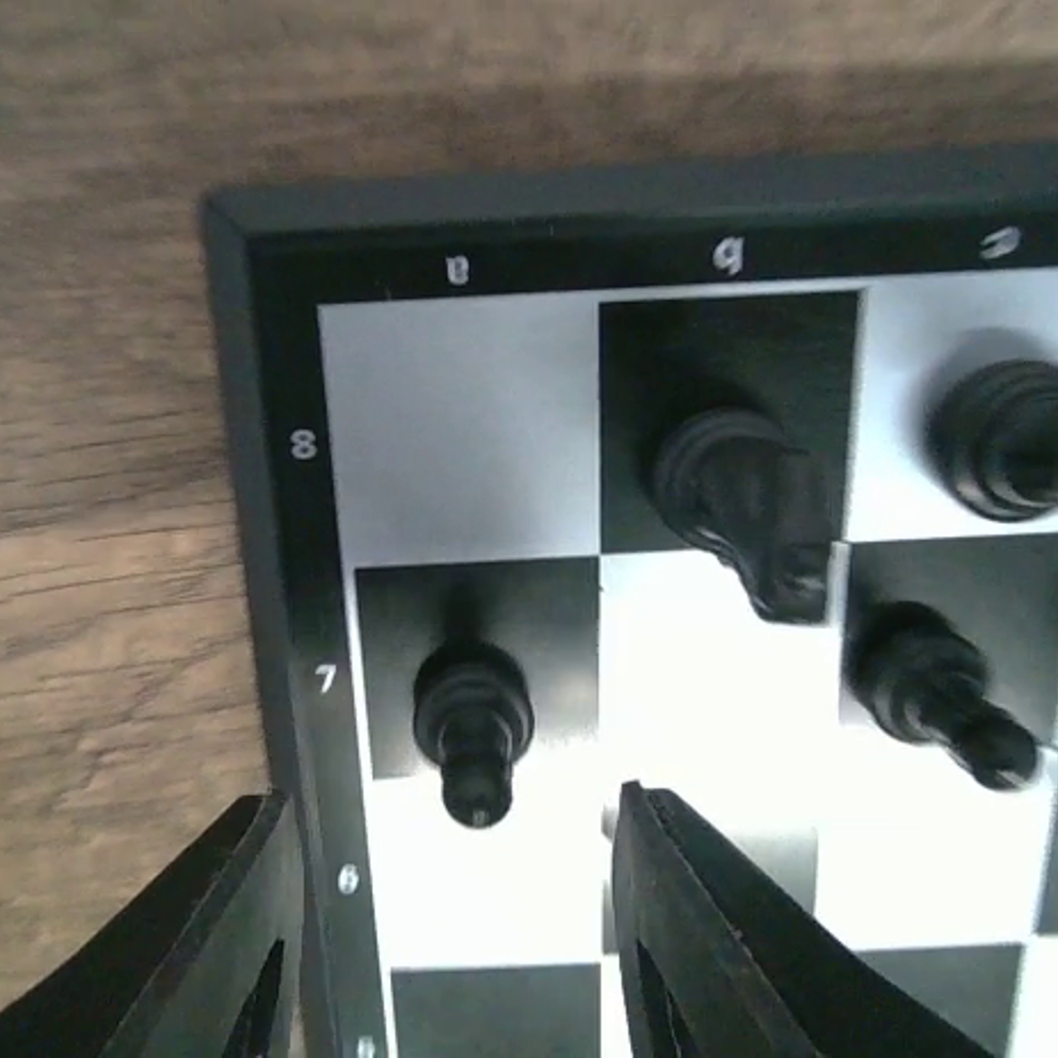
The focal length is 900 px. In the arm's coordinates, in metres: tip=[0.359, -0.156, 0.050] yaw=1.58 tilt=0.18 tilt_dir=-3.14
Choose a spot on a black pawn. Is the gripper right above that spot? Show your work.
Black pawn: pixel (919, 675)
Where the gripper would land: (460, 773)
Gap right in the image ≈ 0.058 m
Gap up in the image ≈ 0.008 m
Image right, in the arm's axes = (cos(yaw), sin(yaw)) = (cos(1.58), sin(1.58)) = (-0.009, 1.000)
Image up, in the arm's axes = (-sin(yaw), cos(yaw)) = (-1.000, -0.009)
Move = gap right · image right + gap up · image up = 0.058 · (-0.009, 1.000) + 0.008 · (-1.000, -0.009) = (-0.009, 0.058) m
Goal = tip + move = (0.359, -0.156) + (-0.009, 0.058) = (0.350, -0.098) m
Length of the move = √((-0.009)² + 0.058²) = 0.059 m
Lined up (within 0.02 m)? 0.059 ≥ 0.02, so no
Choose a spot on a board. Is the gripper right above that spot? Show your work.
Board: pixel (458, 355)
Where the gripper would land: (460, 773)
Gap right in the image ≈ 0.000 m
Gap up in the image ≈ 0.049 m
Image right, in the arm's axes = (cos(yaw), sin(yaw)) = (cos(1.58), sin(1.58)) = (-0.009, 1.000)
Image up, in the arm's axes = (-sin(yaw), cos(yaw)) = (-1.000, -0.009)
Move = gap right · image right + gap up · image up = 0.000 · (-0.009, 1.000) + 0.049 · (-1.000, -0.009) = (-0.049, 0.000) m
Goal = tip + move = (0.359, -0.156) + (-0.049, 0.000) = (0.310, -0.156) m
Length of the move = √((-0.049)² + 0.000²) = 0.049 m
Lined up (within 0.02 m)? 0.049 ≥ 0.02, so no
